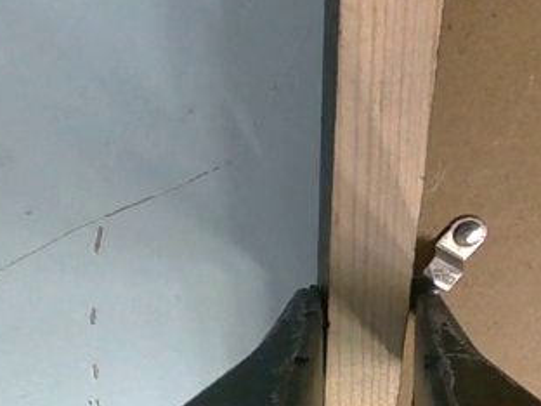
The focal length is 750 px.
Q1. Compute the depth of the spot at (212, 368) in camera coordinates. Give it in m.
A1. I'd say 0.170m.

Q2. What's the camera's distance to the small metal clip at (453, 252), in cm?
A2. I'd say 14.5cm.

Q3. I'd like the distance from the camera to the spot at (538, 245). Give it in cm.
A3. 14.6cm or so.

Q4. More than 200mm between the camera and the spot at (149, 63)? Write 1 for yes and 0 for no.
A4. 0

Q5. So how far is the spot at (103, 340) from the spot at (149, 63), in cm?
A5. About 6.4cm.

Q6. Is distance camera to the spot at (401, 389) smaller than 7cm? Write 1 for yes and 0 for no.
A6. 0

